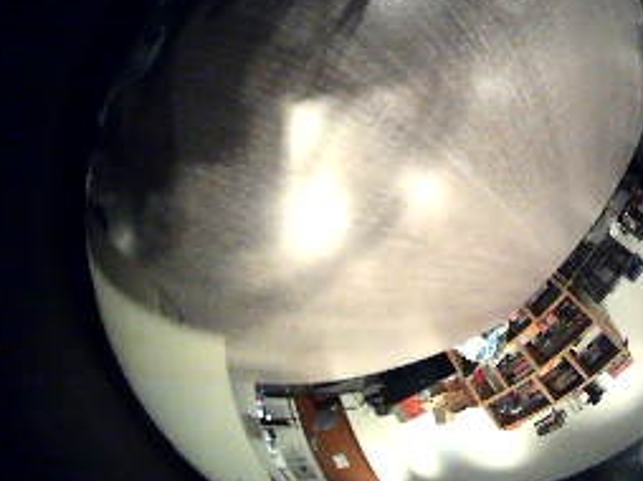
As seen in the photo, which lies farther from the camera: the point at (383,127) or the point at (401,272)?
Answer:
the point at (401,272)
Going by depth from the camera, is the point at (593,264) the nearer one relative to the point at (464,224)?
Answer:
no
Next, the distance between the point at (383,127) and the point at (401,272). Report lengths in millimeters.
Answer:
81 millimetres
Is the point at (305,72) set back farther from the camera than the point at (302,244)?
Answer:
no
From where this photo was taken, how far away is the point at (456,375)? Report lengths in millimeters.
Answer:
1545 millimetres
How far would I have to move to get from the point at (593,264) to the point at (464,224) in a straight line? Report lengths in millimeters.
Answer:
2036 millimetres
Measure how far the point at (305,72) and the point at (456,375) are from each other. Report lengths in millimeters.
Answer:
2574 millimetres
